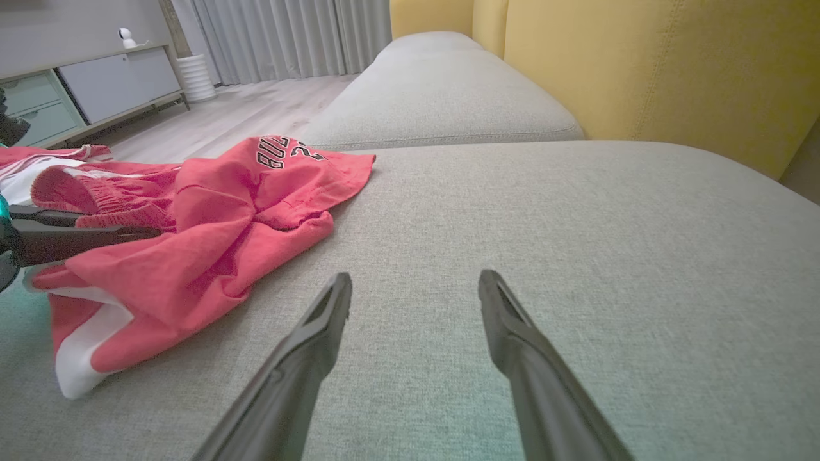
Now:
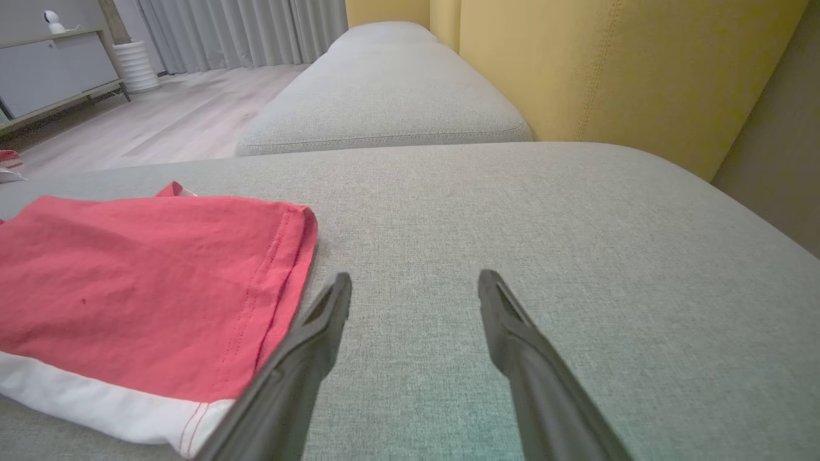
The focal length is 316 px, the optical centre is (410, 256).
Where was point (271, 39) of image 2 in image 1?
[319, 51]
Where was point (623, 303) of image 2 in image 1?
[698, 283]
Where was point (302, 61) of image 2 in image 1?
[346, 72]
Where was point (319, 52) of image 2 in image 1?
[363, 63]
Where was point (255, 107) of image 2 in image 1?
[303, 115]
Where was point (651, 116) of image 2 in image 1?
[713, 115]
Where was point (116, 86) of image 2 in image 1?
[178, 96]
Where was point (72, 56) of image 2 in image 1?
[141, 68]
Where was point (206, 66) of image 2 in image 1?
[258, 78]
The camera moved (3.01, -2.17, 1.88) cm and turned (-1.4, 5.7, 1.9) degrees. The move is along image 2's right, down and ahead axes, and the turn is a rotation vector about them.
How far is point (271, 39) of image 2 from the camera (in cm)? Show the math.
Same point in image 1: (319, 51)
Lens distortion: small
With the camera's turn undone = (319, 51) rotated by (1.4, -5.7, -1.9) degrees = (275, 36)
Parallax in x = 275 − 271 = 4 px, too small to triangulate
Estimated depth ≈ 304.9 cm
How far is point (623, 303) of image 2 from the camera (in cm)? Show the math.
Same point in image 1: (698, 283)
Lens distortion: too large to triangulate
Estimated depth ≈ 18.3 cm
